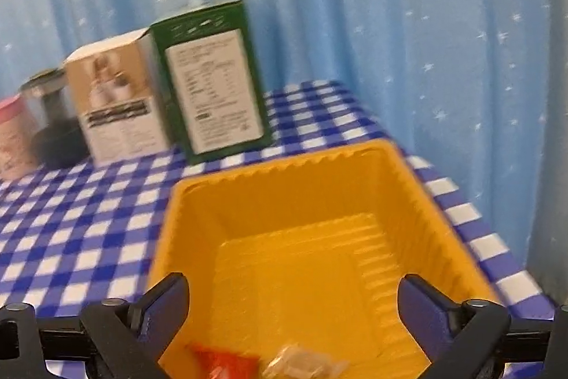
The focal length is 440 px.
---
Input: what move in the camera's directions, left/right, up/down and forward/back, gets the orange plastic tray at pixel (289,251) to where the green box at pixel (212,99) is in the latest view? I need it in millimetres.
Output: left: 101 mm / up: 168 mm / forward: 159 mm
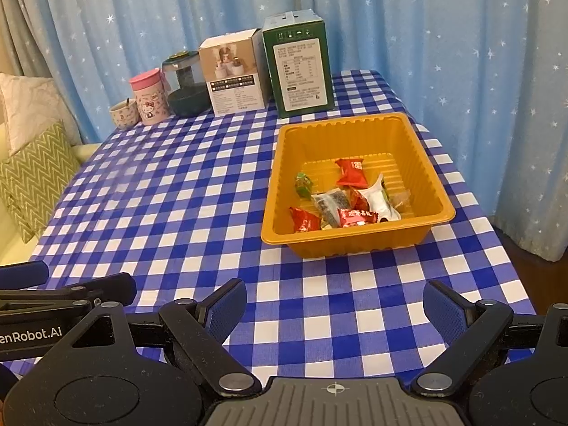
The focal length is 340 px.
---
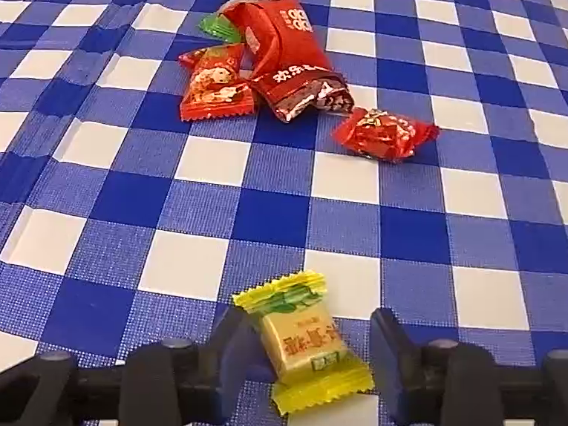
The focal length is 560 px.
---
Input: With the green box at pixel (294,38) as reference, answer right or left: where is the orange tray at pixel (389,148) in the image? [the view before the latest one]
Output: right
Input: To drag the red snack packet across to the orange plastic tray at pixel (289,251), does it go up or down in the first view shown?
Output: up
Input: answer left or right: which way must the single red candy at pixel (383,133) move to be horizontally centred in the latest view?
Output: left
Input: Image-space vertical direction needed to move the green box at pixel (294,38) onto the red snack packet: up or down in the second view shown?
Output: down
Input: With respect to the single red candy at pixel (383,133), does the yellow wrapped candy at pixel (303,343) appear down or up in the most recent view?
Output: down
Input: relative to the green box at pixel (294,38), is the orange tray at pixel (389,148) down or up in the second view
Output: down
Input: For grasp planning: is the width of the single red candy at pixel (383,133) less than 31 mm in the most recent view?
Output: yep
